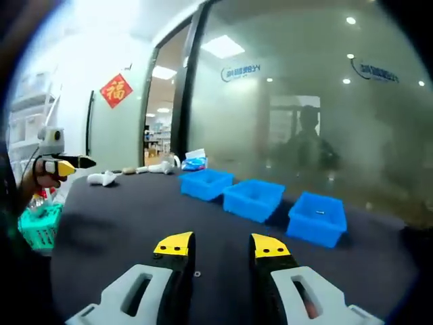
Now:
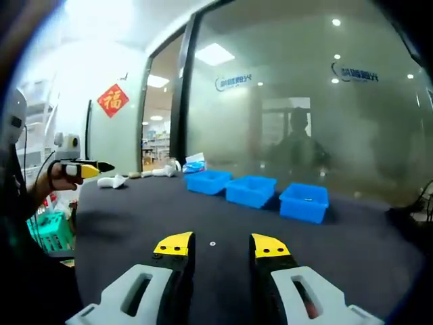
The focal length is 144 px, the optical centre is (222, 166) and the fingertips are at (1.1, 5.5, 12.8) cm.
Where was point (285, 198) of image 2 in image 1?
[295, 214]
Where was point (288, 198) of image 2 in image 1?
[298, 215]
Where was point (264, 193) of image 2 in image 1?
[269, 204]
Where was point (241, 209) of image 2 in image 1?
[241, 219]
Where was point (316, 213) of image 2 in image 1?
[330, 236]
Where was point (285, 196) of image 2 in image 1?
[294, 211]
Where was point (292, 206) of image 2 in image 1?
[302, 224]
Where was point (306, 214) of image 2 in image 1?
[317, 234]
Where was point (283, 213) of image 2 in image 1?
[291, 233]
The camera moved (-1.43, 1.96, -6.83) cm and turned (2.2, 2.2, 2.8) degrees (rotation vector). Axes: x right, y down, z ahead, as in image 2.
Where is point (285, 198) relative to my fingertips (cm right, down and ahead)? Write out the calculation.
Match in image 1: (295, 214)
Lens distortion: too large to triangulate
Estimated depth ≈ 30.5 cm
Right of the camera ≈ 14.6 cm
Down from the camera ≈ 7.3 cm
From the fingertips = (right, down, depth) − fingertips = (14.6, 7.3, 30.5) − (1.1, 5.5, 12.8) = (13.5, 1.8, 17.7) cm
Between the fingers? no
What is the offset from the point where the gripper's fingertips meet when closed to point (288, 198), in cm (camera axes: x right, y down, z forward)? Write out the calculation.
Match in image 1: (298, 215)
Lens distortion: too large to triangulate
Estimated depth ≈ 30.1 cm
Right of the camera ≈ 15.1 cm
Down from the camera ≈ 7.4 cm
From the fingertips = (right, down, depth) − fingertips = (15.1, 7.4, 30.1) − (1.1, 5.5, 12.8) = (14.0, 1.9, 17.3) cm
Between the fingers? no
